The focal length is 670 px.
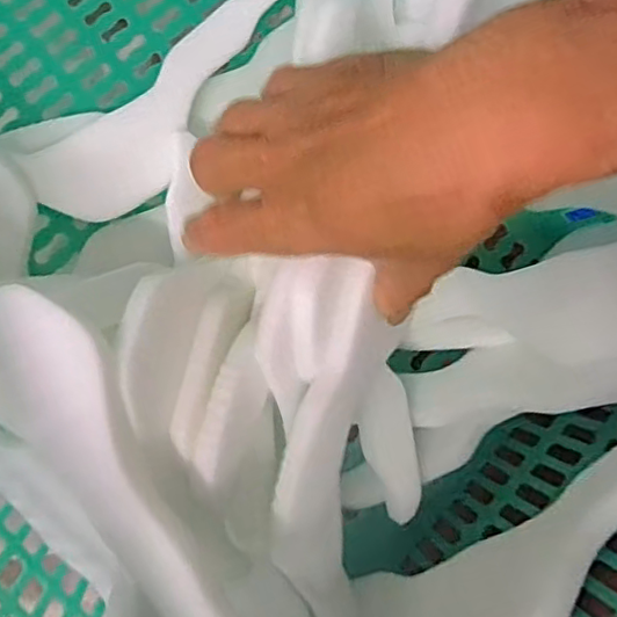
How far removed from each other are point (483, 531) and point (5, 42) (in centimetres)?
38.5

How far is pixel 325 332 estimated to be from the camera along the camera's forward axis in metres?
0.306

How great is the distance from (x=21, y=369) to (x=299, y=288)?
12.4 centimetres

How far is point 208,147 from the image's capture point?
281 mm

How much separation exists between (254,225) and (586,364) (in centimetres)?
19.8

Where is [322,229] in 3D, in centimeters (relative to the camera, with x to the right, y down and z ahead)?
(0.5, -3.0, 24.4)

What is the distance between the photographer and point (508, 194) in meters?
0.208

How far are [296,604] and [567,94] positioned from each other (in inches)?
10.91

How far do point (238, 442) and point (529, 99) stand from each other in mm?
191

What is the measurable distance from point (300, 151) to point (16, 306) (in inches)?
5.70

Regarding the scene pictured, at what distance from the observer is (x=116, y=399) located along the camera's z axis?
0.927 feet

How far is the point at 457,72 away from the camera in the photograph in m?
0.205

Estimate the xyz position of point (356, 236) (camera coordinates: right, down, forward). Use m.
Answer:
(0.016, -0.027, 0.241)

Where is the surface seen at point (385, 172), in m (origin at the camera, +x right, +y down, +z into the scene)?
(0.025, -0.046, 0.223)

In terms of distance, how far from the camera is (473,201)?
213mm

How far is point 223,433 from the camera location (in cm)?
30.3

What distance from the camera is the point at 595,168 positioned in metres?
0.195

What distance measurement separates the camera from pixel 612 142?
0.620ft
